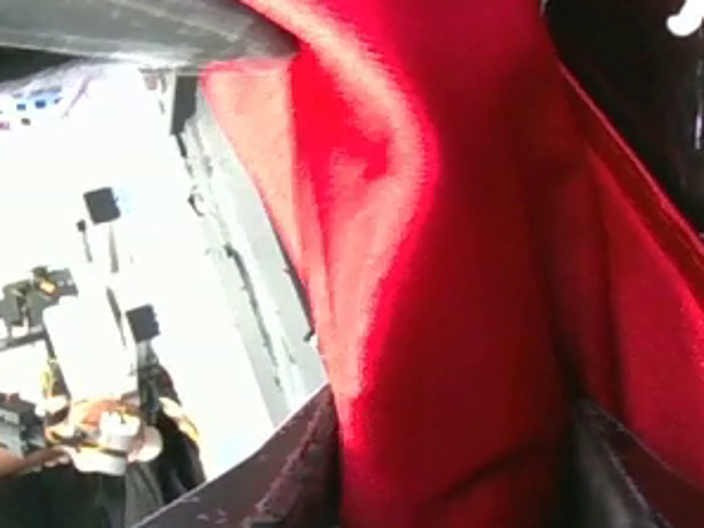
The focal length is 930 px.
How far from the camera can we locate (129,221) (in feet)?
2.424

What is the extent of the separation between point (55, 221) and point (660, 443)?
2.774 metres

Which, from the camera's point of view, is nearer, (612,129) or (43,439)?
(612,129)

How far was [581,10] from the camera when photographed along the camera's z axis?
0.118 meters

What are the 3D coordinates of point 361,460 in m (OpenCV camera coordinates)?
(0.001, 0.024, 0.112)

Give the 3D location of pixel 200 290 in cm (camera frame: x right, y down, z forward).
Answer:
(-7.7, 1.4, 49.6)

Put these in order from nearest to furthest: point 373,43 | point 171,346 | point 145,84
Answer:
point 373,43
point 145,84
point 171,346

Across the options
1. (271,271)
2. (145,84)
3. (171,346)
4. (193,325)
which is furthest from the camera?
(171,346)

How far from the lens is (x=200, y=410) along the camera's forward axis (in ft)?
2.264

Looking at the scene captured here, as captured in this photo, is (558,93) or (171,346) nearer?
(558,93)

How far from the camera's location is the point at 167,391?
96.3cm

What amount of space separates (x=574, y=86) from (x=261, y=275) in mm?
239

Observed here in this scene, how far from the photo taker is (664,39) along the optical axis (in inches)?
4.12

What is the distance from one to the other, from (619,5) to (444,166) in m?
0.030

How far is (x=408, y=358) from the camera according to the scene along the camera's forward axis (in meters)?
0.110

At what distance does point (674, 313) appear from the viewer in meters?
0.109

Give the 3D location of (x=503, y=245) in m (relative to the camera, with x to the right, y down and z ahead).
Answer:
(0.019, -0.002, 0.112)

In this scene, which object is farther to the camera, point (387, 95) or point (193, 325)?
point (193, 325)

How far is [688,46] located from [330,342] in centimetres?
5.5

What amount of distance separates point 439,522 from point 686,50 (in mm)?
63

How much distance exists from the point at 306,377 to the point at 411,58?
0.783 ft

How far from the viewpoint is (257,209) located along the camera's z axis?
0.328 metres

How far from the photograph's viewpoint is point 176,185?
0.457 m
